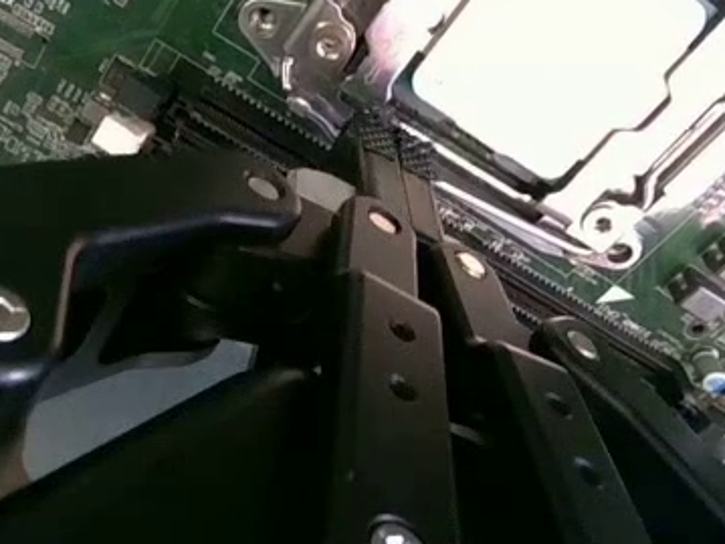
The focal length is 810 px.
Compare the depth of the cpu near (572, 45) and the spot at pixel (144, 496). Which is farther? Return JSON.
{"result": "cpu near (572, 45)"}
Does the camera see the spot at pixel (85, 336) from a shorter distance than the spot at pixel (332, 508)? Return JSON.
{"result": false}
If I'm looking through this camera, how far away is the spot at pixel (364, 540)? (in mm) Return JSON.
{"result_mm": 64}
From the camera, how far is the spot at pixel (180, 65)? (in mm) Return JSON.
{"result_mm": 155}
